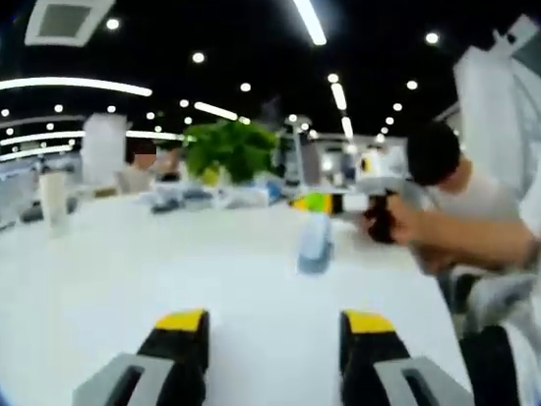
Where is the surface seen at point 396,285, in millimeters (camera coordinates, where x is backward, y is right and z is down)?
(-169, 126, 81)

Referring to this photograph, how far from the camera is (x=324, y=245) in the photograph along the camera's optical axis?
187mm

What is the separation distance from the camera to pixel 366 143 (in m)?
5.06

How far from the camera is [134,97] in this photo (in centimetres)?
382.4

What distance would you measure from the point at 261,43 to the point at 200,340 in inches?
142.22

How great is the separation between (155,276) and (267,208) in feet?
1.28

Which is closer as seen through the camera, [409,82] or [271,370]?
[271,370]

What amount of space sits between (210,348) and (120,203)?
75.7 centimetres

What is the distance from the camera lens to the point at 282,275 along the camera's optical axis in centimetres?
20.4

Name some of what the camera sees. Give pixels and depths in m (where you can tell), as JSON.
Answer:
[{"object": "white table", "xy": [115, 267], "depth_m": 0.192}, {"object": "cup", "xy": [54, 197]}, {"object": "small pale blue punch", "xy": [315, 243], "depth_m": 0.192}, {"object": "seated person", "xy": [459, 208]}, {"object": "green potted plant", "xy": [228, 147], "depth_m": 0.540}]

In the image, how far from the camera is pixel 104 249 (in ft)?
0.79

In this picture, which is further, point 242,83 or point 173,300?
point 242,83

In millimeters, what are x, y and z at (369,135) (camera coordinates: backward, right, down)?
(-4933, 2597, -1847)

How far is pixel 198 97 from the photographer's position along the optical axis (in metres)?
4.44

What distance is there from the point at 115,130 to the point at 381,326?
6133 millimetres

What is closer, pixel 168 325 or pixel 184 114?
pixel 168 325

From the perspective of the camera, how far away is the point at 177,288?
17.1 cm

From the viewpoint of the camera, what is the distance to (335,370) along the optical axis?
0.282 ft
